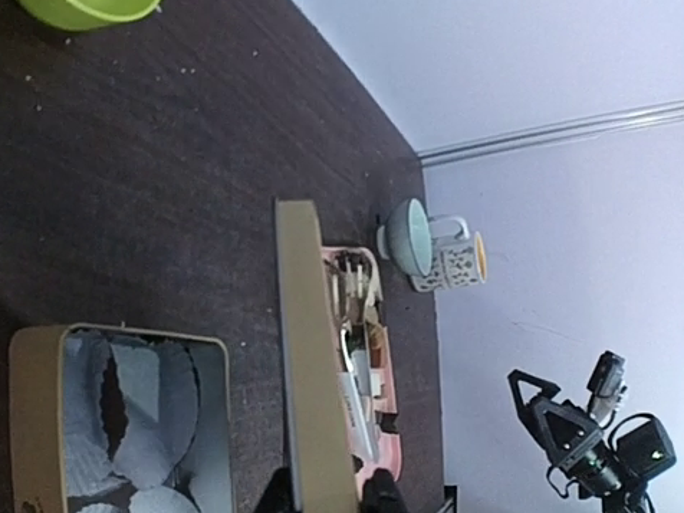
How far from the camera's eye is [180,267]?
319mm

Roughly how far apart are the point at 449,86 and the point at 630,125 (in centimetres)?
44.0

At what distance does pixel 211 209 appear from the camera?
358mm

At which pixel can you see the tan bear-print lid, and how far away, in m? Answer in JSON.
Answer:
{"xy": [306, 357], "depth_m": 0.109}

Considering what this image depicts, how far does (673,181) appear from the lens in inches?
32.81

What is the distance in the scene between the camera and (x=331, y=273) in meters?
0.498

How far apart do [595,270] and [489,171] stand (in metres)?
0.313

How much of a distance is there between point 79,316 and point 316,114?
0.399 m

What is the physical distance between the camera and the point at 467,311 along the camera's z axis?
966 millimetres

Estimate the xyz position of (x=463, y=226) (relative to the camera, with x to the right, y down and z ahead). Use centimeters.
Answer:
(19.3, -4.7, 75.3)

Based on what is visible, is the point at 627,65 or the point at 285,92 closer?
the point at 285,92

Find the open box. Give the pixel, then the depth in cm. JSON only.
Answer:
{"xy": [128, 443], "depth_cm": 25.0}

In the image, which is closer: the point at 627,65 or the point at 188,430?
the point at 188,430

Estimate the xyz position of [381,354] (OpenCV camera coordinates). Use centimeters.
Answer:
(4.9, 12.0, 58.4)

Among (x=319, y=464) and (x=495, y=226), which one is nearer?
(x=319, y=464)

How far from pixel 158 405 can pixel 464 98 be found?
2.506 ft

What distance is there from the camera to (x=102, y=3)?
248 mm

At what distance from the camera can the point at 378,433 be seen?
57.2cm

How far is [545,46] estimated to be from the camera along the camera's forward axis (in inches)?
27.29
